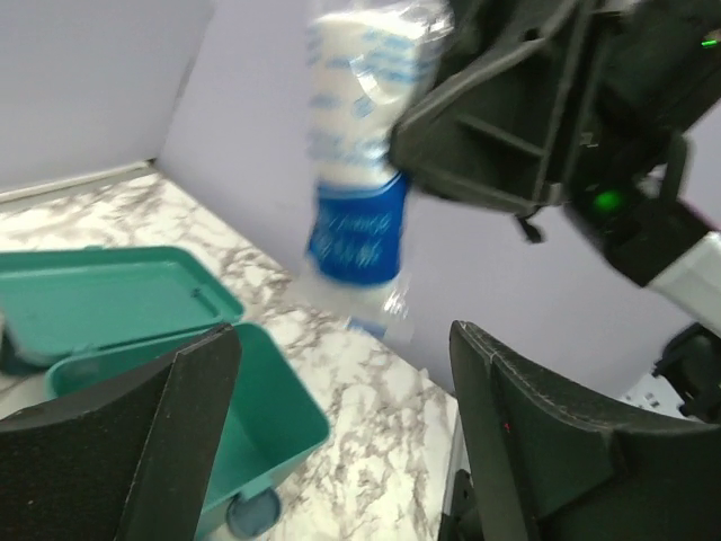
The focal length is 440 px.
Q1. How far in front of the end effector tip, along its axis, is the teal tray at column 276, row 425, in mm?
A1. about 107 mm

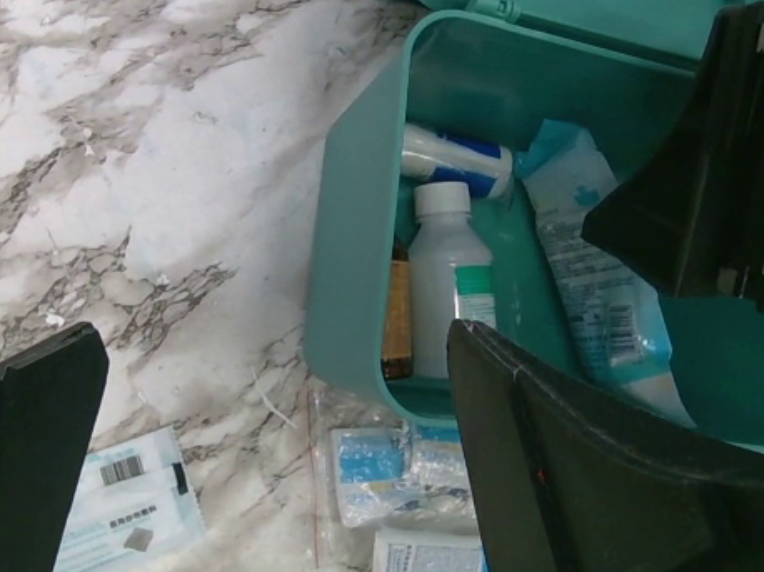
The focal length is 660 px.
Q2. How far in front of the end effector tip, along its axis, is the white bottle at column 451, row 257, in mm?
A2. about 128 mm

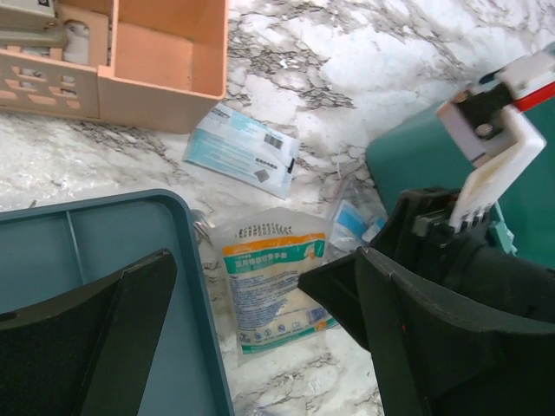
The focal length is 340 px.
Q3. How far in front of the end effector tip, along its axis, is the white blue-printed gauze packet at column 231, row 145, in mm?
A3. about 153 mm

